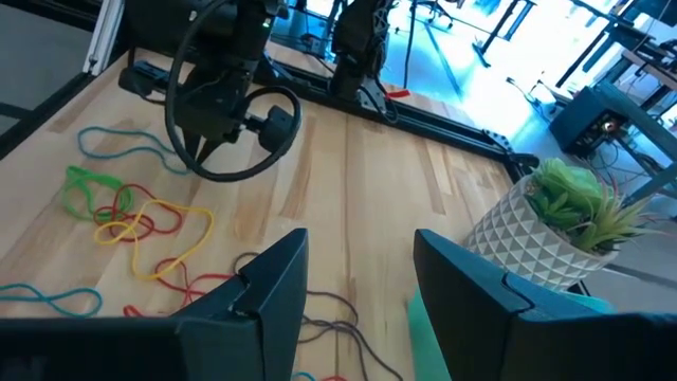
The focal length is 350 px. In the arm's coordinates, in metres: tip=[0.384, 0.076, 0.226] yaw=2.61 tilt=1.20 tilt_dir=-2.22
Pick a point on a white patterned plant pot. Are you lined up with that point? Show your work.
White patterned plant pot: at (511, 238)
Going straight down, the gripper lands: below the image
Offset right in the image ≈ 0.251 m
Offset up in the image ≈ 0.189 m
Image right, in the arm's axes = (cos(yaw), sin(yaw)) = (cos(2.61), sin(2.61)) = (-0.862, 0.507)
Image up, in the arm's axes = (-sin(yaw), cos(yaw)) = (-0.507, -0.862)
Move = offset right × image right + offset up × image up = 0.251 × (-0.862, 0.507) + 0.189 × (-0.507, -0.862) = (-0.312, -0.036) m
New position = tip + move = (0.384, 0.076) + (-0.312, -0.036) = (0.072, 0.040) m
Distance to move = √((-0.312)² + (-0.036)²) = 0.314 m
Lined up (within 0.02 m)? 0.314 ≥ 0.02, so no
